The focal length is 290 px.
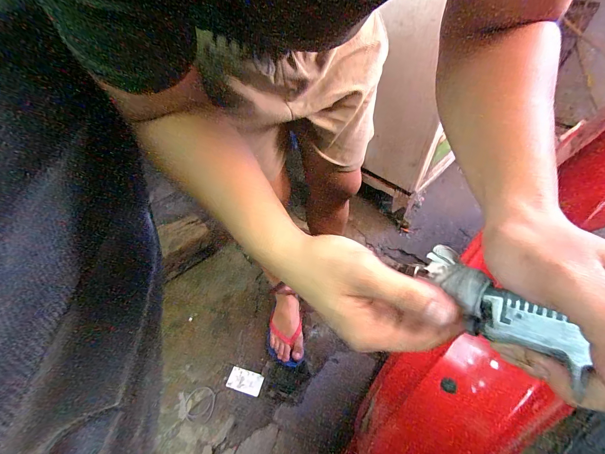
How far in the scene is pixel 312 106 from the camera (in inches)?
21.30

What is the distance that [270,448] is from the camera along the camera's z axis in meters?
0.783

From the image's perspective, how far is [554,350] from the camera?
15.4cm

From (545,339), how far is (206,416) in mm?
896

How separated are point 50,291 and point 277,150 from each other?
1.467 feet

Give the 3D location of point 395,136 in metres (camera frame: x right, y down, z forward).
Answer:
(0.335, -0.326, 1.059)

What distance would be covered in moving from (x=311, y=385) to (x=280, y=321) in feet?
0.698

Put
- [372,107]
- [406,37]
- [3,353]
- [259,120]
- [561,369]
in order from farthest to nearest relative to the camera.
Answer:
[406,37]
[372,107]
[259,120]
[3,353]
[561,369]

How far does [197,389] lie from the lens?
85.6cm

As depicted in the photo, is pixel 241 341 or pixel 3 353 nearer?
pixel 3 353

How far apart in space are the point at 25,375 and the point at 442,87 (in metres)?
0.496

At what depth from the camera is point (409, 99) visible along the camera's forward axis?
98.6 centimetres

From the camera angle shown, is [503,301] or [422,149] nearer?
[503,301]

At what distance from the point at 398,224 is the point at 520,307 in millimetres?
1158

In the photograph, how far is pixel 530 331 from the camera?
0.164 metres

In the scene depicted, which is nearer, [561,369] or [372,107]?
[561,369]

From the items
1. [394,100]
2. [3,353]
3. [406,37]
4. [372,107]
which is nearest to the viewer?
[3,353]

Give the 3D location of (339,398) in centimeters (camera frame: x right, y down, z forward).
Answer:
(11.1, 51.2, 87.5)

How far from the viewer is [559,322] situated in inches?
6.06

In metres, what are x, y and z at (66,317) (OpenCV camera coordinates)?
(-0.245, 0.094, 0.304)

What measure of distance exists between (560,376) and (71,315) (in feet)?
1.349

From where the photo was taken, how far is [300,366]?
918mm

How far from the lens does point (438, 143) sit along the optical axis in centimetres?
107.5
